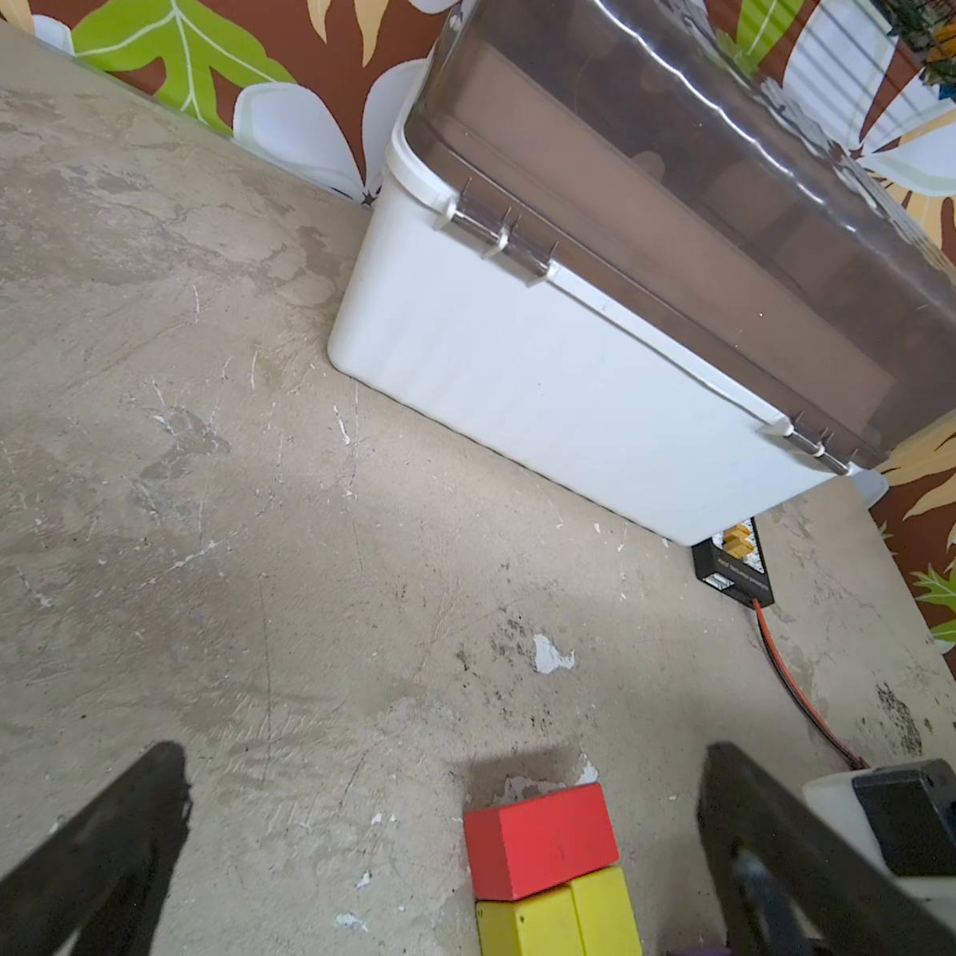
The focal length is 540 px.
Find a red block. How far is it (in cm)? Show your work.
Pixel: (546, 841)
Opposite edges: (469, 862), (611, 828)
Apparent size = sqrt((611 - 469)**2 + (862 - 828)**2) = 146 px
Real size ~ 6.5 cm
Depth = focal length * real size / apparent size = 540 * 6.5 / 146 = 24.0 cm
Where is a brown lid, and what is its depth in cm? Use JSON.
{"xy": [588, 114], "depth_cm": 21.5}
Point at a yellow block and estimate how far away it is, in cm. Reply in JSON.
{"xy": [535, 921], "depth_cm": 20.8}
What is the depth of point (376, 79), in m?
0.404
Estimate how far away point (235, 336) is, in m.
0.311
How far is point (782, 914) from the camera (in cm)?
8.0
